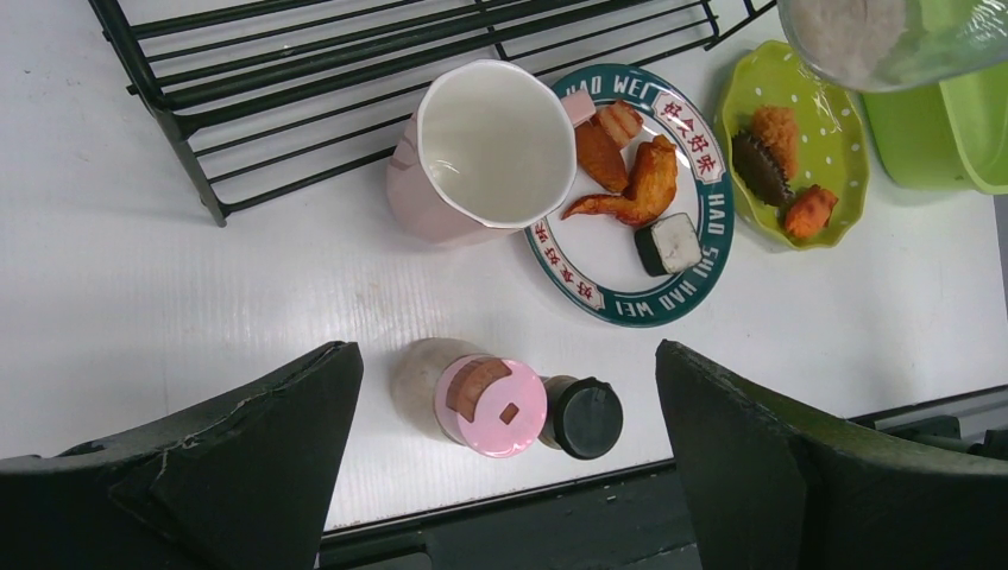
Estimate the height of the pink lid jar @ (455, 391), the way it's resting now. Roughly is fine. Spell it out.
eleven centimetres
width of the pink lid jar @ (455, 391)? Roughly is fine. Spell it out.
five centimetres
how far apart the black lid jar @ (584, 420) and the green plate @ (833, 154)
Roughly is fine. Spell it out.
forty-three centimetres
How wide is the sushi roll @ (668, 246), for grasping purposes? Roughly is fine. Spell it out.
five centimetres
